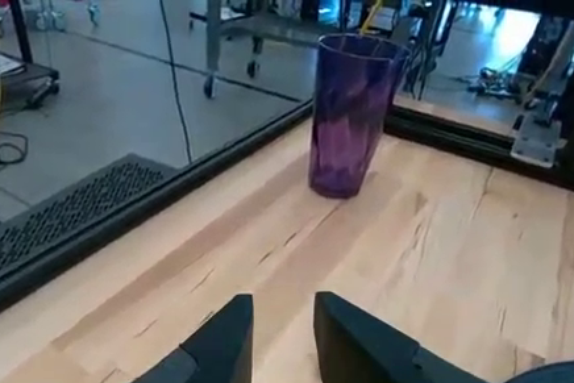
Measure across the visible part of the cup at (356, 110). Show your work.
Actual size: about 16.7 cm
Edges: (349, 196), (364, 36)
Apparent size = sqrt((364 - 349)^2 + (196 - 36)^2) = 161 px
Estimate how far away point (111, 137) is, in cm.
234.3
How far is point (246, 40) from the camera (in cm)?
379.3
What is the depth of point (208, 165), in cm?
49.7
